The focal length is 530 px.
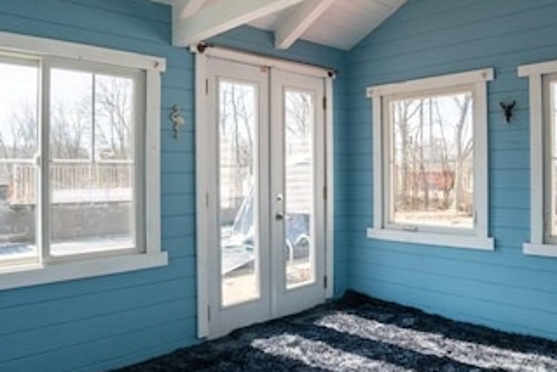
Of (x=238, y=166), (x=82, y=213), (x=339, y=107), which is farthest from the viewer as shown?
(x=339, y=107)

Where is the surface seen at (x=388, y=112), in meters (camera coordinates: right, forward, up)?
(0.99, 4.70, 0.66)

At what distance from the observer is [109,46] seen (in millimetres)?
3372

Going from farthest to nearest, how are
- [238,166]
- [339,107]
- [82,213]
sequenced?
[339,107] → [238,166] → [82,213]

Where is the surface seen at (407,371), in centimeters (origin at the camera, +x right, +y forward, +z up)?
(79, 330, -112)

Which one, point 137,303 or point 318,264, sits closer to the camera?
point 137,303

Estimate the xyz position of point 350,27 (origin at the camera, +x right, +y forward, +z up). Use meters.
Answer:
(0.63, 4.58, 1.39)

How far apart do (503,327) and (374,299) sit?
116 cm

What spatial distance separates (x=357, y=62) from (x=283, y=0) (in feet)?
6.88

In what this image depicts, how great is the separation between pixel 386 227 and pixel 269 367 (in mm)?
1805

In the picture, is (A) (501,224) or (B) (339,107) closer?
(A) (501,224)

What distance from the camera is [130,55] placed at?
3451mm

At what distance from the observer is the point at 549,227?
12.1 ft

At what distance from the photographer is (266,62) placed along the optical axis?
427 centimetres

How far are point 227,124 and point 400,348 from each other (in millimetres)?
2036

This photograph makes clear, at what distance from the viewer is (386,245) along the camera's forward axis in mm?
4688

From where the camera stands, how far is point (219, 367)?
344 centimetres

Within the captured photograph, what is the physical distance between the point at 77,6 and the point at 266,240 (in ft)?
7.23

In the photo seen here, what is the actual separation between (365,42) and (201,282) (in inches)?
101

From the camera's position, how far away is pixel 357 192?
195 inches

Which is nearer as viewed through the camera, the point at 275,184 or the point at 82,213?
the point at 82,213

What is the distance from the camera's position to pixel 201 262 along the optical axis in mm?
3857

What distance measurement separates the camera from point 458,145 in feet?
13.8
